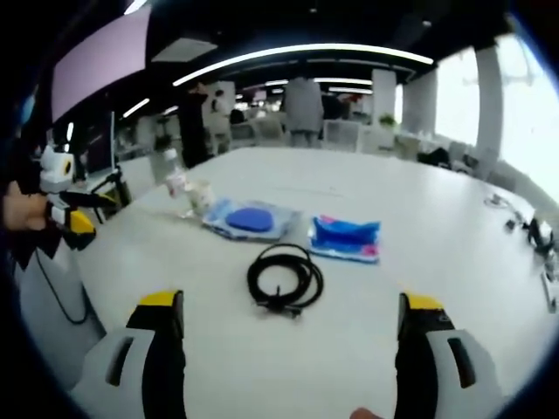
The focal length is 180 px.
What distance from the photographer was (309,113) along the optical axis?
1.907 metres

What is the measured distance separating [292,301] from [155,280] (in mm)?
245

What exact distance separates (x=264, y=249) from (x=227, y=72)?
560.3 cm

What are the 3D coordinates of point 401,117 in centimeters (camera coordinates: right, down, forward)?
(351.7, -297.7, 441.7)

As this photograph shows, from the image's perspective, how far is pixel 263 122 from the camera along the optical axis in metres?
2.361

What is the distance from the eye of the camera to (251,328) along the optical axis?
19.8cm

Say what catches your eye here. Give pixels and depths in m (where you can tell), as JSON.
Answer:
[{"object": "packet", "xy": [345, 238], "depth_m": 0.321}, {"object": "bottle", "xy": [175, 182], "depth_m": 0.384}, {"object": "cable", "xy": [285, 278]}, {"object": "pouch", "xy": [251, 218], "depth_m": 0.396}]

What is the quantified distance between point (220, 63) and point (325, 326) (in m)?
5.029

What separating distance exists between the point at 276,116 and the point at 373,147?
1848mm

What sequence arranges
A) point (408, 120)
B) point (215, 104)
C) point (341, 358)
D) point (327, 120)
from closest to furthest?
point (341, 358)
point (327, 120)
point (215, 104)
point (408, 120)

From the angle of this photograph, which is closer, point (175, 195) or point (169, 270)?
point (169, 270)

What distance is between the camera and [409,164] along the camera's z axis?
81.8 centimetres

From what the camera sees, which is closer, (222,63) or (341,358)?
(341,358)

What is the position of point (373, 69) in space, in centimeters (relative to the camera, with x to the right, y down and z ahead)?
(242.4, -409.5, 367.0)

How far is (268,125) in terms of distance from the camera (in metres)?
2.352

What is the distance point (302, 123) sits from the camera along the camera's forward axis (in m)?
1.971

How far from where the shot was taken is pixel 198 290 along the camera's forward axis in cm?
24.5

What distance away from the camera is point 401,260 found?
28.1 centimetres
